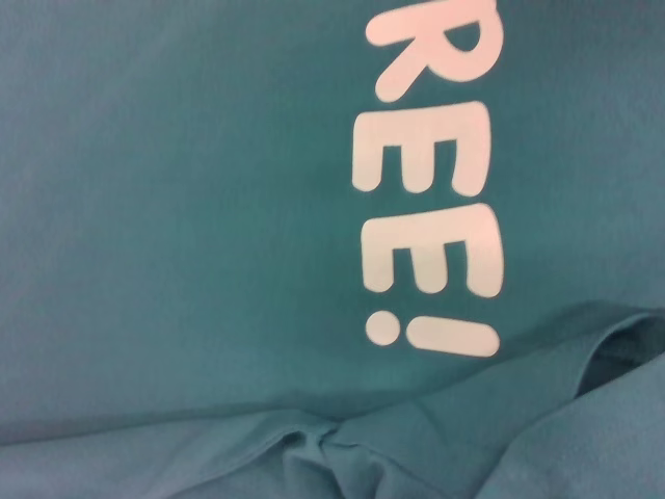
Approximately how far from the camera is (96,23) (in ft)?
1.07

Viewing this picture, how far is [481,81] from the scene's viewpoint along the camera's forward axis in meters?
0.24

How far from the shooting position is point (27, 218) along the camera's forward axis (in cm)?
35.2

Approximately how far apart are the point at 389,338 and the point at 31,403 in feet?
0.72

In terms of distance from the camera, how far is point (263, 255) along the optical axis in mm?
284

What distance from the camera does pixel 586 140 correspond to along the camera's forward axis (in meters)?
0.23

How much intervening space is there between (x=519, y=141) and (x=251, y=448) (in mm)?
173

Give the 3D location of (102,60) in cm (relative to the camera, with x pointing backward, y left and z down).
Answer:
(-32.4, 11.3, -9.8)

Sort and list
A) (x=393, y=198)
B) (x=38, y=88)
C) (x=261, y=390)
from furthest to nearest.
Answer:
(x=38, y=88) → (x=261, y=390) → (x=393, y=198)

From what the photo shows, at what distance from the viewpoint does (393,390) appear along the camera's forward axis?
0.26 metres

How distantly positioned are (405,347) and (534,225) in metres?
0.07

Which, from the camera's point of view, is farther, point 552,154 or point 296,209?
point 296,209

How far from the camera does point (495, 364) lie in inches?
9.52

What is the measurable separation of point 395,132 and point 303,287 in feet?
0.25

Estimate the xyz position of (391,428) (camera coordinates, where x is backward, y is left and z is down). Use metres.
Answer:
(-0.252, -0.026, 0.069)

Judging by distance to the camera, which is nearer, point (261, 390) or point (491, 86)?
point (491, 86)

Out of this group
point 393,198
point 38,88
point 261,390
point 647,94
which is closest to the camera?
point 647,94

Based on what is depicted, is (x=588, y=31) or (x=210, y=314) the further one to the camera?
(x=210, y=314)

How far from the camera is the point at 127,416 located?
32.6 cm

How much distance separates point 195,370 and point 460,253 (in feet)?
0.46

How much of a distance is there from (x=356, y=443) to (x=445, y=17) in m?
0.17

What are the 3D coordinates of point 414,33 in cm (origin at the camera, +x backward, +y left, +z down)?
(-25.2, -3.5, -8.7)

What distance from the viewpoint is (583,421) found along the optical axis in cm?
21.8
